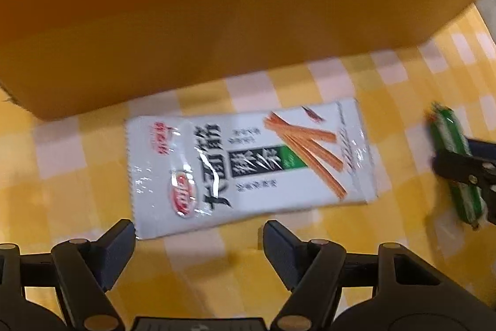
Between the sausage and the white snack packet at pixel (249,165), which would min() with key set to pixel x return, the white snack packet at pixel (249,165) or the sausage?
the white snack packet
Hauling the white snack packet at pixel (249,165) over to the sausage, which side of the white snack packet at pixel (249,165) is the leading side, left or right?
right
